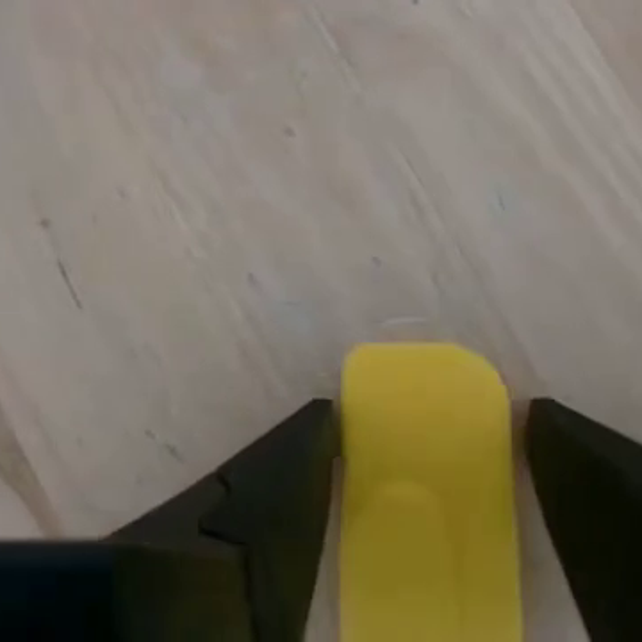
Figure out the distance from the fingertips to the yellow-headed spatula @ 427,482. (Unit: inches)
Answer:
0.6 in
